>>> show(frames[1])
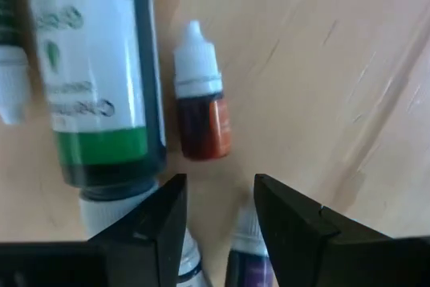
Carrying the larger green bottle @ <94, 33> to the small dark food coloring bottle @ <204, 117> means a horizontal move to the right in the frame.
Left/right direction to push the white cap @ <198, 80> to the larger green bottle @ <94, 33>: left.
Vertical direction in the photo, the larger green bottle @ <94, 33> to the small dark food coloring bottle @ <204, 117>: down.
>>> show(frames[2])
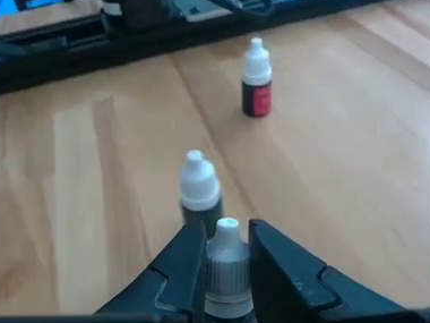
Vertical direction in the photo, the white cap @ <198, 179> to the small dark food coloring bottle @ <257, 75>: up.
